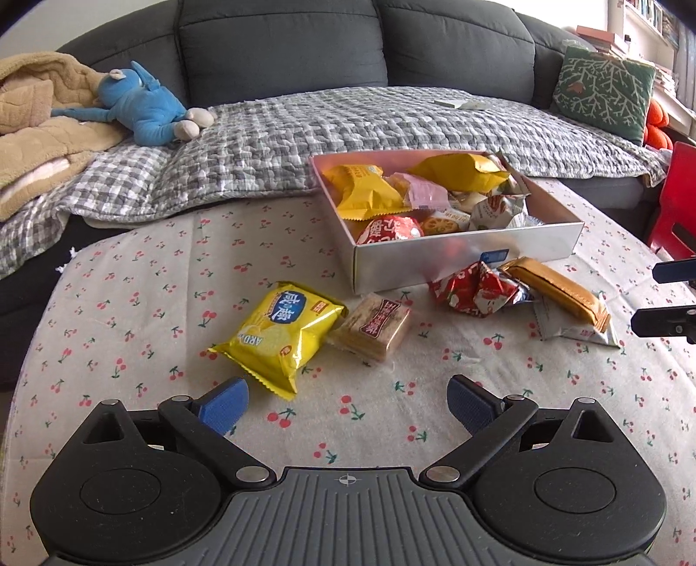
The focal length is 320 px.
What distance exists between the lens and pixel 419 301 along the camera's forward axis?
0.248 metres

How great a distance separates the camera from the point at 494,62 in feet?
2.512

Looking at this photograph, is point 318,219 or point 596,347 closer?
point 596,347

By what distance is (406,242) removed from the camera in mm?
227

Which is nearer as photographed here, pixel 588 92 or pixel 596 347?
pixel 596 347

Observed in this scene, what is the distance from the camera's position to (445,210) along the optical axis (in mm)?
318

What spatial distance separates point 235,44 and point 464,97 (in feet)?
2.026

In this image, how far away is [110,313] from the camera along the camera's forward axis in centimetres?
24.6

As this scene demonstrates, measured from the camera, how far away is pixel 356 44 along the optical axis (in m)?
0.695

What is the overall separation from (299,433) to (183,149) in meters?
0.515

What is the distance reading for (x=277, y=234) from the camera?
328mm

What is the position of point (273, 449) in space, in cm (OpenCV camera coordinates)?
(-4.3, 8.5, 17.0)

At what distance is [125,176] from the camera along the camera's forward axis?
1.214 ft

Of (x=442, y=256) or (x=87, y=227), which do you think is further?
(x=87, y=227)

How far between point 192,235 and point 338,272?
182 millimetres

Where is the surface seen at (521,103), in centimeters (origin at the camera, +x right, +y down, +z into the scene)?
(58.3, -66.5, 83.4)

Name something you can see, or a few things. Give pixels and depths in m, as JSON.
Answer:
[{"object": "cherry-print tablecloth", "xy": [130, 304], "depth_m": 0.253}, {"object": "brown wafer packet", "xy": [375, 327], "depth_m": 0.209}, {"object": "yellow chip packet", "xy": [278, 333], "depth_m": 0.201}, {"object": "blue plush toy", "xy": [143, 109], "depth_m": 0.479}, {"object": "checked quilt", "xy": [348, 126], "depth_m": 0.419}, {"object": "grey sofa", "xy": [282, 48], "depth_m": 0.641}]

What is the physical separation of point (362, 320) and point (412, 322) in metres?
0.043
